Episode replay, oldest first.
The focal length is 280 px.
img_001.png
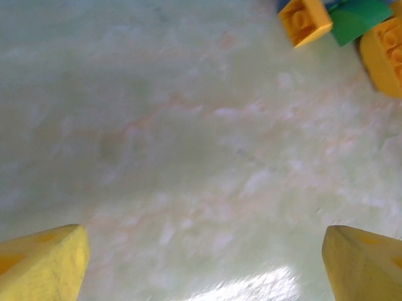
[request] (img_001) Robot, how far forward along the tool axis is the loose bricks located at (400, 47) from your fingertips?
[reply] about 0.176 m
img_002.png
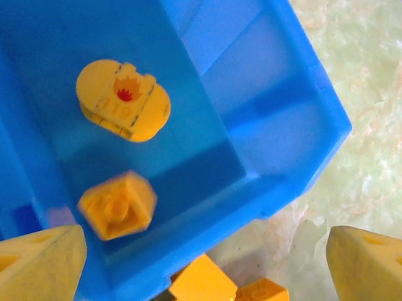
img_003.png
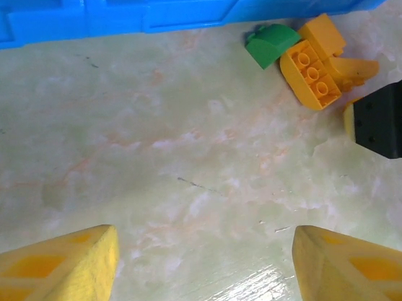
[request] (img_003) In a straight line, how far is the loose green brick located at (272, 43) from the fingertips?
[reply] about 0.198 m
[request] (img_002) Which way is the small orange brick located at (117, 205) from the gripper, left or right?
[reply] left
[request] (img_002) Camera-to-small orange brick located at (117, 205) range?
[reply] about 0.166 m
